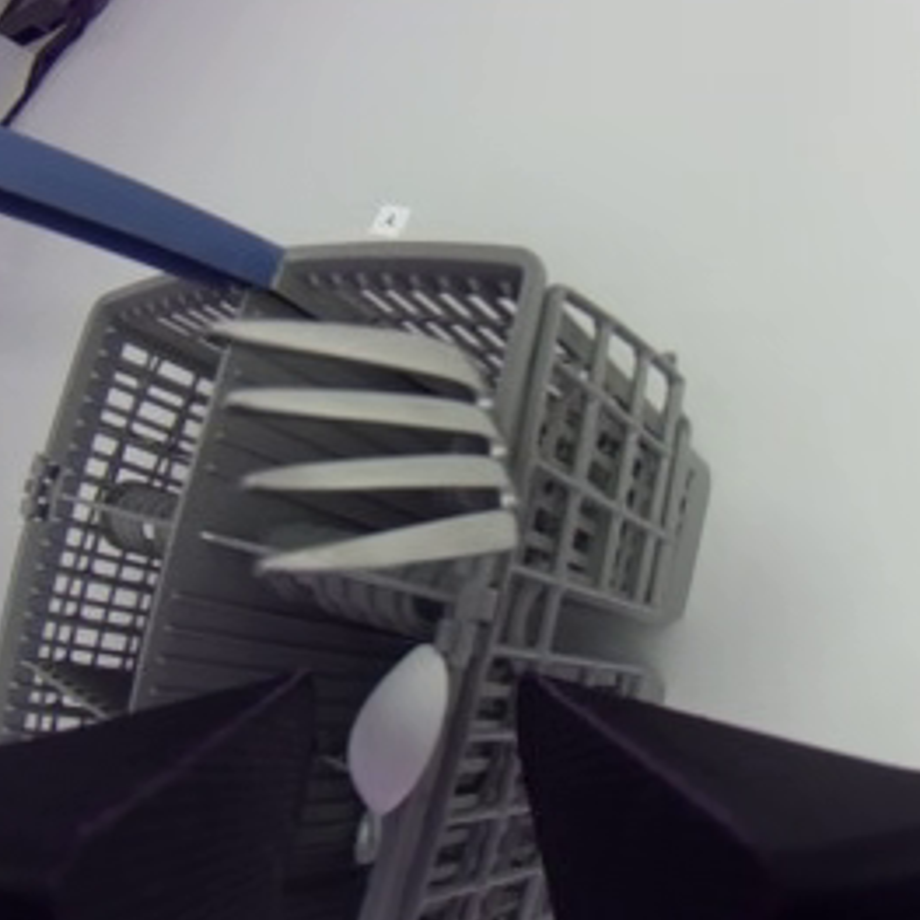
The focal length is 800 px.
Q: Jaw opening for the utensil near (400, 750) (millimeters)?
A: 13 millimeters
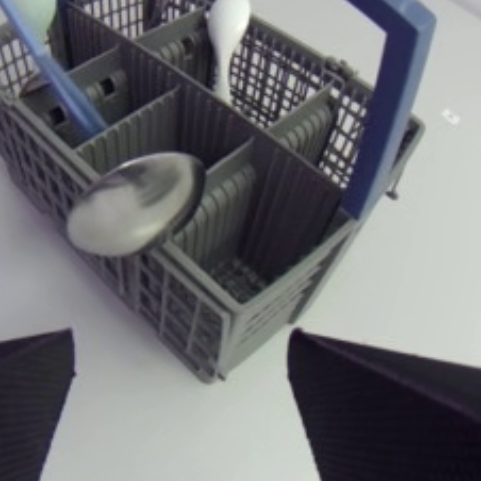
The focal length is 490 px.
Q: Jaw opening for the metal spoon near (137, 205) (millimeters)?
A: 26 millimeters
